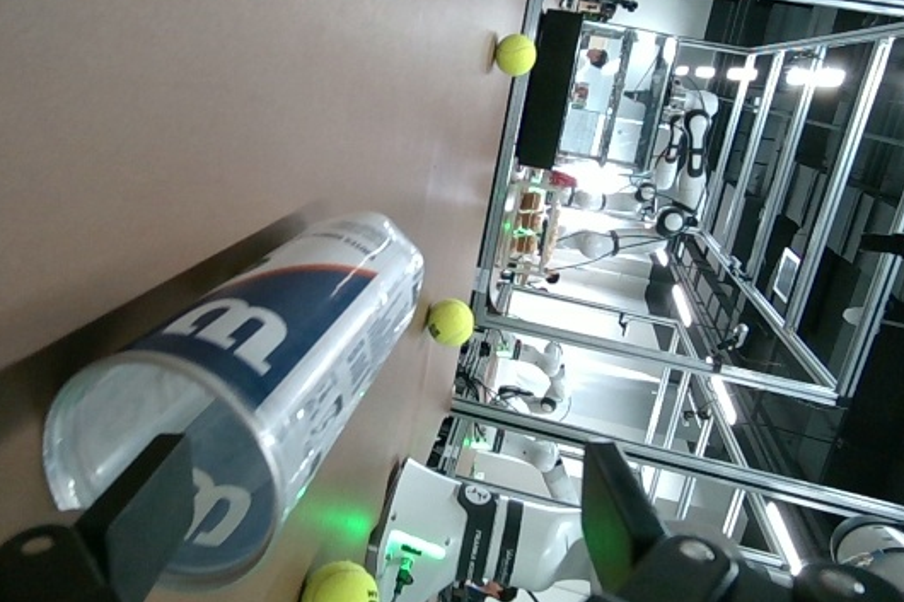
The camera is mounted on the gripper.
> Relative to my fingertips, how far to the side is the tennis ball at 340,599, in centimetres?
Just about 6.2 centimetres to the left.
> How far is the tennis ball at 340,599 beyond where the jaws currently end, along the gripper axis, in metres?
About 0.340 metres along the axis.
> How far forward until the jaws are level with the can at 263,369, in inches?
1.5 inches.
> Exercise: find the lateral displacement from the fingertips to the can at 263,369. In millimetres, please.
I'd say 40 millimetres to the left.
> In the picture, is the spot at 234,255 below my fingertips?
No.
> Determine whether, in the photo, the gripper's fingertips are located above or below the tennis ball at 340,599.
In the photo, the gripper's fingertips are above the tennis ball at 340,599.
